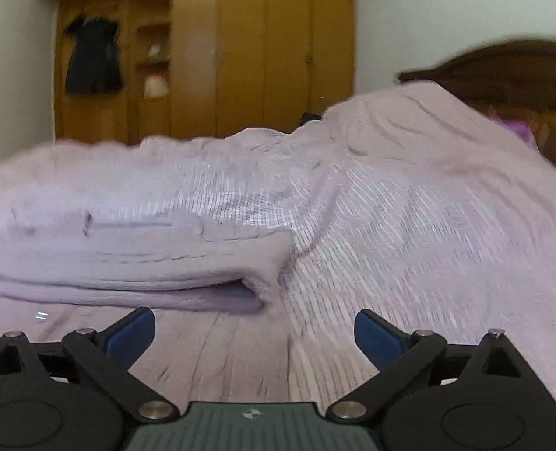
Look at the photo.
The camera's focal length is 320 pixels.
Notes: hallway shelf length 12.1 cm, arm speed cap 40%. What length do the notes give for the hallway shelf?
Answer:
12.1 cm
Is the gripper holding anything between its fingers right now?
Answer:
No, nothing's in its grip.
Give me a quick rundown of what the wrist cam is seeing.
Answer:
A light grey garment is laid out on a rumpled, pale patterned bedspread, with part of it folded over. Black gripper parts show along the bottom edge, and there's brown wooden furniture against a pale wall at the back.
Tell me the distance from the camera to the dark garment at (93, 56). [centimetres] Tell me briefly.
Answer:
313cm, roughly.
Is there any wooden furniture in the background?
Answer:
Yes, there's wooden furniture behind the bed.
